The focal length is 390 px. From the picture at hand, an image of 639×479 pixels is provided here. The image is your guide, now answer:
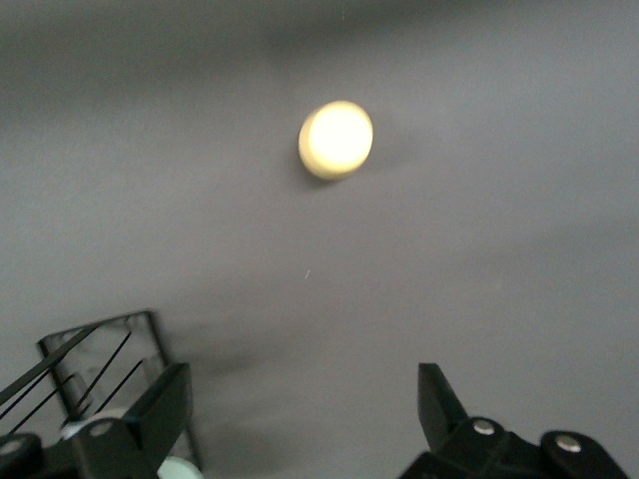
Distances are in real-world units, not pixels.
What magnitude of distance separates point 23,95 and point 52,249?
6.48 inches

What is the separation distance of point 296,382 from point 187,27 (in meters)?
0.42

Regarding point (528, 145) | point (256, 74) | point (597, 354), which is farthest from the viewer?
point (597, 354)

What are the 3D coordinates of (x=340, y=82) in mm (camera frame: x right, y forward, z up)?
(20, 412, 170)

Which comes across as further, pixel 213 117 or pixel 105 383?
pixel 105 383

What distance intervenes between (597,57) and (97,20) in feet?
1.75

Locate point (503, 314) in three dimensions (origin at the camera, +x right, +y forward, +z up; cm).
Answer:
(22.5, 47.6, -9.2)

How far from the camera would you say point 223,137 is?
1.366 ft

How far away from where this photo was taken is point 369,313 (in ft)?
1.53

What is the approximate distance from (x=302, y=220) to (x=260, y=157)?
3.27 inches

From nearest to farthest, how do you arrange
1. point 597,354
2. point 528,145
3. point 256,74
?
point 256,74 → point 528,145 → point 597,354

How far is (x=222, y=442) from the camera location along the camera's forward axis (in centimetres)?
48.8

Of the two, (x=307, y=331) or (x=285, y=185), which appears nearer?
(x=285, y=185)

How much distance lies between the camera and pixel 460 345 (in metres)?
0.48

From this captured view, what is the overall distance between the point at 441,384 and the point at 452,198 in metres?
0.35

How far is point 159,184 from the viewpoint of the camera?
1.384 feet

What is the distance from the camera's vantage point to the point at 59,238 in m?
0.43

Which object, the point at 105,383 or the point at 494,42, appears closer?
the point at 494,42

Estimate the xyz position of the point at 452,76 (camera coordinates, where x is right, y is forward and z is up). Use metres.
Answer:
(0.142, 0.418, 0.179)

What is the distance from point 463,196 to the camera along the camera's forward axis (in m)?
0.44

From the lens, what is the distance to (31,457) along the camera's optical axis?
96mm

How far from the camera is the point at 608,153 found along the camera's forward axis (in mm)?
444

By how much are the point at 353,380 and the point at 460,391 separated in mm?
140
